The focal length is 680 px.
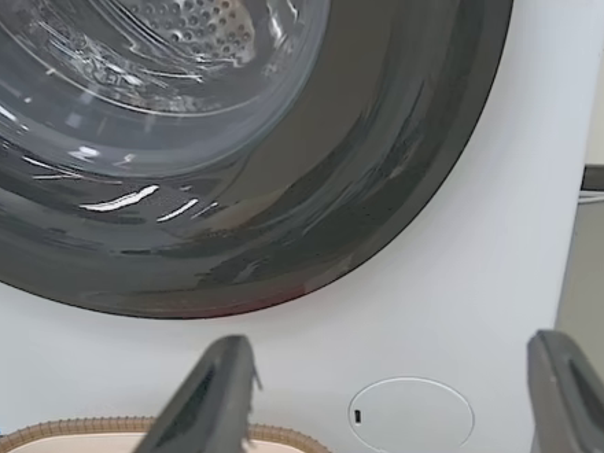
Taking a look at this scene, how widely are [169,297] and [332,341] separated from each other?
13.0 centimetres

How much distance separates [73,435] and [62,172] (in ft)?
0.666

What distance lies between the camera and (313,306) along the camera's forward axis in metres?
0.510

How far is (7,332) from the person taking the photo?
595 millimetres

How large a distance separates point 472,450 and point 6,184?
0.434 metres

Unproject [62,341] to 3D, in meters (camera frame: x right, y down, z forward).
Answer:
(-0.198, 0.096, 0.586)

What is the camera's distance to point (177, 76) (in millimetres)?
460

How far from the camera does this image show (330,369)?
552mm

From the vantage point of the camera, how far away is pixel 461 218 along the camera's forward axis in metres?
0.441

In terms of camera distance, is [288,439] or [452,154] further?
[288,439]

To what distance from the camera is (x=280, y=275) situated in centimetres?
45.5

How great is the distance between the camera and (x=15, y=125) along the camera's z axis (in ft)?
1.551

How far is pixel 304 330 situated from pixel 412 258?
11.2cm

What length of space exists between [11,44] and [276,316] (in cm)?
26.1

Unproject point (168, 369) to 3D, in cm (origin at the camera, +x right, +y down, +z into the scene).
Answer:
(-11.1, 12.1, 58.4)

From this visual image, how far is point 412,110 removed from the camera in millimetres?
368

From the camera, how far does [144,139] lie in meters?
0.465

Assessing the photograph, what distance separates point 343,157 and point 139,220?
0.154 meters

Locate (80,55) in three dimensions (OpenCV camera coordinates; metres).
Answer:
(-0.146, -0.114, 0.469)
